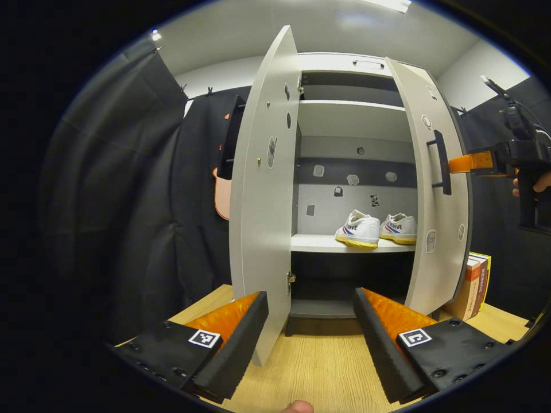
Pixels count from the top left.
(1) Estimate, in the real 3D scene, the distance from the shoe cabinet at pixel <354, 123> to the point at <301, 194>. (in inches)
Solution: 14.2
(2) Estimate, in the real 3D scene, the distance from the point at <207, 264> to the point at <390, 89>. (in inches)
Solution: 50.8
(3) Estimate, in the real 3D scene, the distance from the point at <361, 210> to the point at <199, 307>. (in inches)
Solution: 30.0
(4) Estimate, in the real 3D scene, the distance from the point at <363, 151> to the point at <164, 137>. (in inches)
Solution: 39.2
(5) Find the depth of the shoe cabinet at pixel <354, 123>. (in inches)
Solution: 20.9
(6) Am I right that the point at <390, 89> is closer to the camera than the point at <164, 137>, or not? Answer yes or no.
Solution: Yes
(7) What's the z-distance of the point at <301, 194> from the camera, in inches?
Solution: 27.2
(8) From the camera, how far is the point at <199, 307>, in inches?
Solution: 22.5
